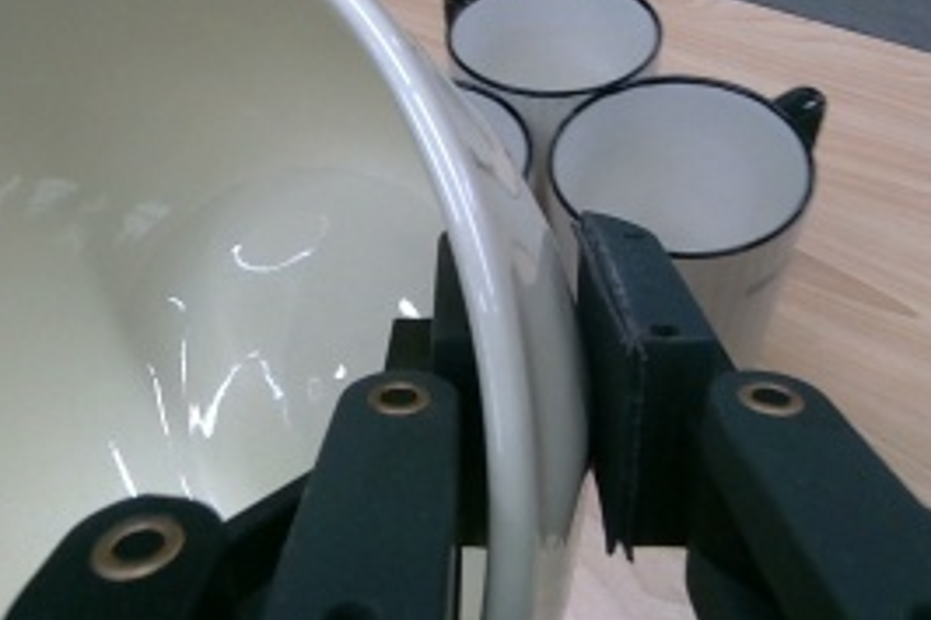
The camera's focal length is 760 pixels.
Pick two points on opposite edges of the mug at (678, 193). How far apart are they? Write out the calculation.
Physical size ~ 8.3 cm
Edge pixels: (554, 153), (797, 233)
Apparent size = sqrt((797 - 554)**2 + (233 - 153)**2) = 256 px
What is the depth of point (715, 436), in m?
0.066
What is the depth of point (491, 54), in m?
0.328
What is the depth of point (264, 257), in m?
0.163
